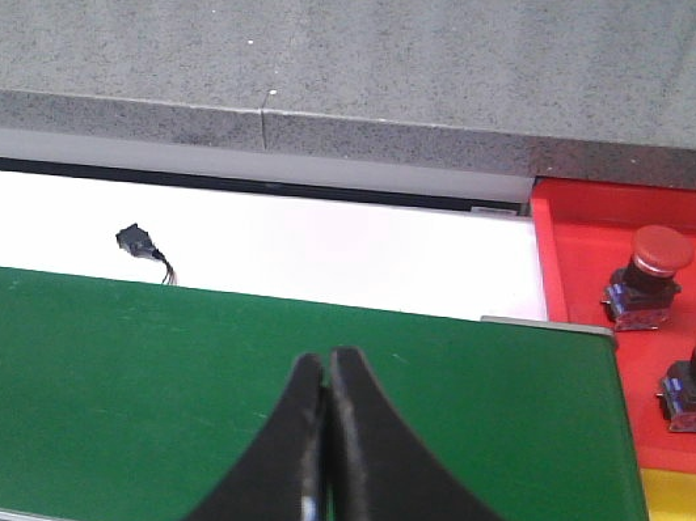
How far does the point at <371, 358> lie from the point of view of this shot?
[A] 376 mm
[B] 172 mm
[A]
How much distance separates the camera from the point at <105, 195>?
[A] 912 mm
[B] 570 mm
[B]
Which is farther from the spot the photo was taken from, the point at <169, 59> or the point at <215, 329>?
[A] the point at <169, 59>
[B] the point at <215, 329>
[A]
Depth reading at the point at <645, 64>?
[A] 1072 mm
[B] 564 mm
[B]
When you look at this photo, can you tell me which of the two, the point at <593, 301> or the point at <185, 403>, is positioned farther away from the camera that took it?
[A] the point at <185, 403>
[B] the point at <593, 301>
[B]
